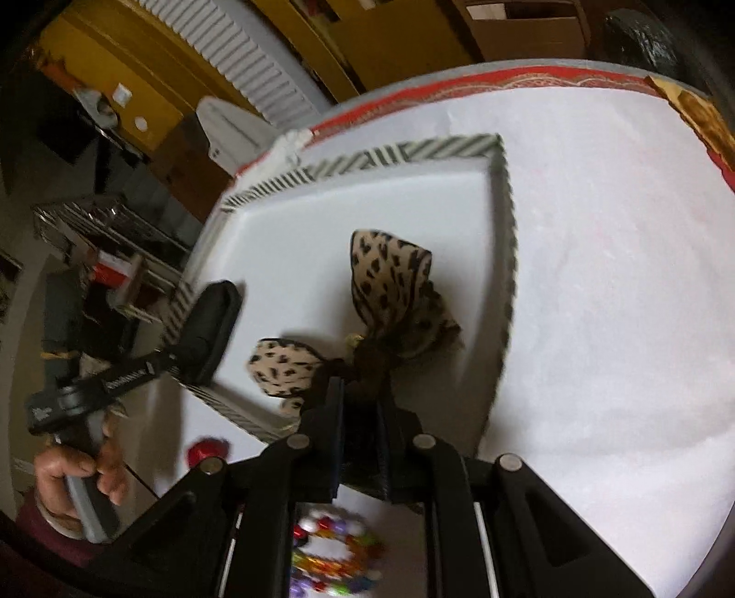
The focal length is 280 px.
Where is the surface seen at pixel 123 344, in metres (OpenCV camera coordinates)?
(-2.666, 0.344, 2.419)

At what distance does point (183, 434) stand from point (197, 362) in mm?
95

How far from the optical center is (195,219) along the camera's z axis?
209.2 cm

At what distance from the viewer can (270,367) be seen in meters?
0.165

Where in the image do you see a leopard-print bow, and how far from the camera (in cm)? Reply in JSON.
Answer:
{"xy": [391, 276], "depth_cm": 13.6}

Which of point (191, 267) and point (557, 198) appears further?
point (191, 267)

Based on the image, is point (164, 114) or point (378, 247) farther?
point (164, 114)

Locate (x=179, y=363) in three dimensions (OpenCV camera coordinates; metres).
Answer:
(-0.155, 0.043, 0.211)

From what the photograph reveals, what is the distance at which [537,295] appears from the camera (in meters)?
0.137

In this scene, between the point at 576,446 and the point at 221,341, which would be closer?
the point at 576,446

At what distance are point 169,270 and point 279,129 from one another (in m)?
1.698

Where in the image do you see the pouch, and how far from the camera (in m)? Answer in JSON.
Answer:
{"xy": [214, 318], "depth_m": 0.239}

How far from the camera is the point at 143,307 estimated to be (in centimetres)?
246.5

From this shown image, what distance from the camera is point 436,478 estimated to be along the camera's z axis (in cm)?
6.0

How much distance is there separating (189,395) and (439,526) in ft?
0.973

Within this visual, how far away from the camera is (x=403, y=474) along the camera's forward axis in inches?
2.63

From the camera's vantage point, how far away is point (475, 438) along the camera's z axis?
12.4 cm

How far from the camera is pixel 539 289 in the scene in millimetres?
137

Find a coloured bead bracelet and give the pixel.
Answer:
(336,557)

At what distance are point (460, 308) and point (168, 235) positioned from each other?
2.357 m
